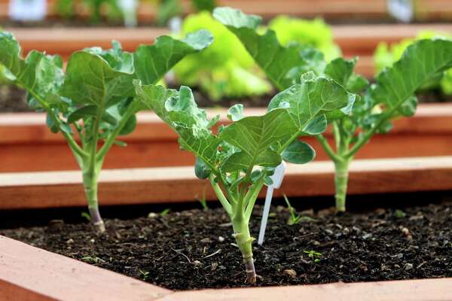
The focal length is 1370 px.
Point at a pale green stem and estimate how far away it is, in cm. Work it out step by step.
Position in the image: (245, 246)
Endpoints: (237, 214), (253, 283)
Span in the image = sqrt((253 - 237)**2 + (283 - 214)**2) = 71 px
Physical span ~ 7.3 cm
Depth = focal length * physical span / span in the image = 1370 * 7.3 / 71 = 140.9 cm
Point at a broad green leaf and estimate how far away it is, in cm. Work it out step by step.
Position in the image: (263, 46)
Endpoints: (217, 7), (292, 73)
Span in the image = sqrt((292 - 217)**2 + (73 - 7)**2) = 100 px
Physical span ~ 12.4 cm
Depth = focal length * physical span / span in the image = 1370 * 12.4 / 100 = 169.9 cm
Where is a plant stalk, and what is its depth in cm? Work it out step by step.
Position in the image: (93, 199)
Endpoints: (88, 168), (99, 232)
Span in the image = sqrt((99 - 88)**2 + (232 - 168)**2) = 65 px
Physical span ~ 7.7 cm
Depth = focal length * physical span / span in the image = 1370 * 7.7 / 65 = 162.3 cm
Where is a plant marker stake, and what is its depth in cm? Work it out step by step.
Position in the image: (270, 197)
Endpoints: (258, 243), (282, 161)
Span in the image = sqrt((282 - 258)**2 + (243 - 161)**2) = 85 px
Physical span ~ 9.6 cm
Depth = focal length * physical span / span in the image = 1370 * 9.6 / 85 = 154.7 cm
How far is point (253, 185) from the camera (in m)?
1.421
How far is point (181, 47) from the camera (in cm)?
157.3
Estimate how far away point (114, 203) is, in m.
1.752
